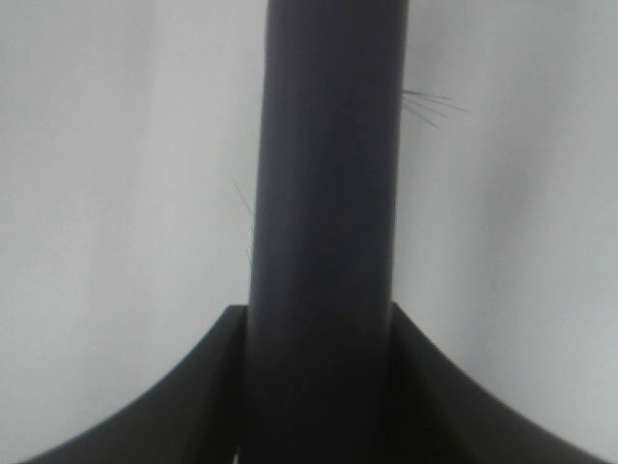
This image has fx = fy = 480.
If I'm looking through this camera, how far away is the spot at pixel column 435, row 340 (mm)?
290mm
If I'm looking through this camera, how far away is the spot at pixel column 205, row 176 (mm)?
252mm
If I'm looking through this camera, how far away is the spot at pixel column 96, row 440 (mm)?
64mm
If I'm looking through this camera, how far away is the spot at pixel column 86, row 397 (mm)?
272mm
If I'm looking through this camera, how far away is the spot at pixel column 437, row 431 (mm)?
71mm
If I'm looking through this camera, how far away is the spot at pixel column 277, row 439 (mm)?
85mm
